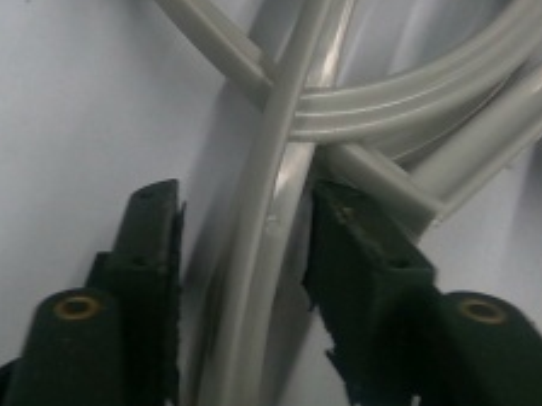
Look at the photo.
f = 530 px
What distance is the point at 127,310 from the camera at? Give it in m. Just the number.
0.072
What distance is the point at 526,206 from the camera at? Give it in m. Just the number.
0.129
What distance is the point at 361,387 from the camera at? Give it in m. Just the number.
0.078
What distance is the point at 248,54 from the camera at? Give it in m. Just the number.
0.111
